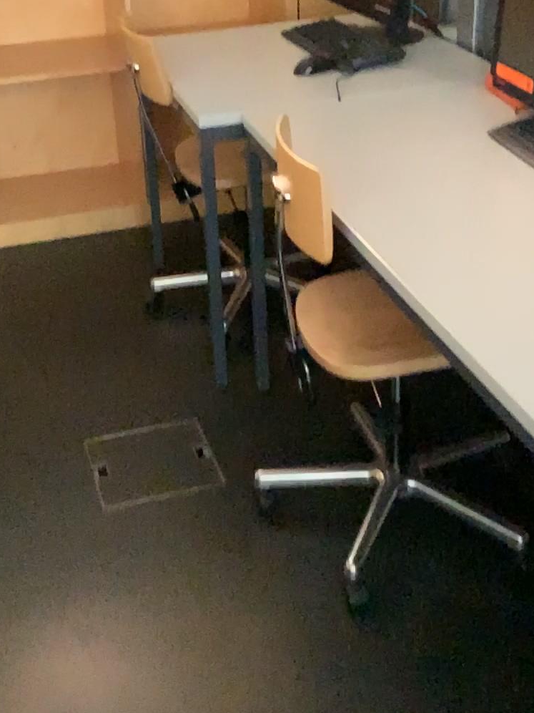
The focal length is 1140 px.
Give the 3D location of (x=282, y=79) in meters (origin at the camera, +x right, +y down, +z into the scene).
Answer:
(0.04, -0.70, 2.83)

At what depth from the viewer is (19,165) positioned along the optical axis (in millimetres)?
4052

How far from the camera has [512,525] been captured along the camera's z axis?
241cm

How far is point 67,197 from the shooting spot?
3.97 meters

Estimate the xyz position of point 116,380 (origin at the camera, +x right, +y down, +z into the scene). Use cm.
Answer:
(-40, 6, 301)

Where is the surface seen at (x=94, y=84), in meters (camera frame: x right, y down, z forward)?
(-0.62, -0.97, 4.02)

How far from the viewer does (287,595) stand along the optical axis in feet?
7.44

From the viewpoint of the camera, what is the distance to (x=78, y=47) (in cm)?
373

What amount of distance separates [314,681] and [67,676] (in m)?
0.44

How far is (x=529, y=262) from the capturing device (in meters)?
1.85

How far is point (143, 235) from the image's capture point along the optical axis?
3719 mm

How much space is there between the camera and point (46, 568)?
236 cm

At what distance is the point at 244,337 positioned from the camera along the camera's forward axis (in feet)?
9.38

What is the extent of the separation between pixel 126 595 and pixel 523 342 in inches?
41.0
